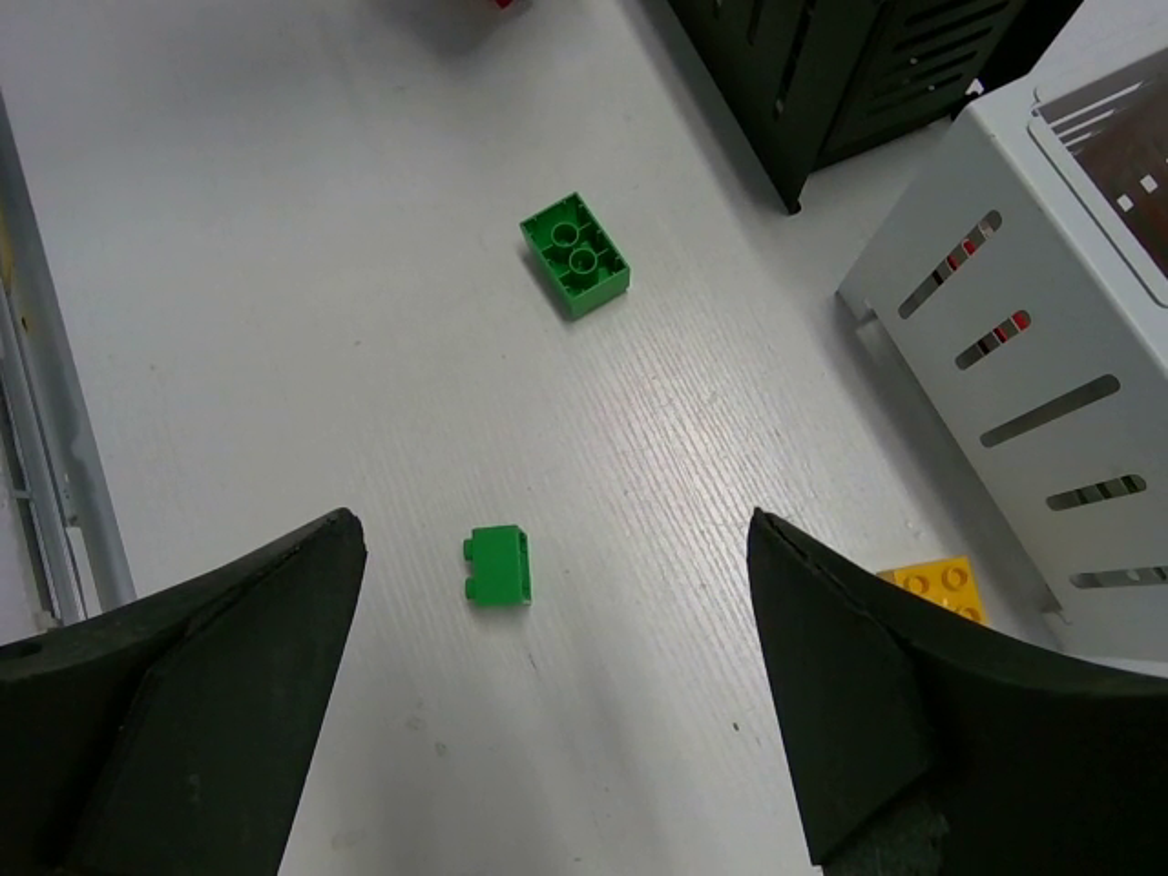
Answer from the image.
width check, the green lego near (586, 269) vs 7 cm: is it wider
No
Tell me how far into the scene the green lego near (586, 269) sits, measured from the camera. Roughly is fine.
Approximately 34 cm
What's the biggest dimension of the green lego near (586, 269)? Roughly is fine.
Approximately 5 cm
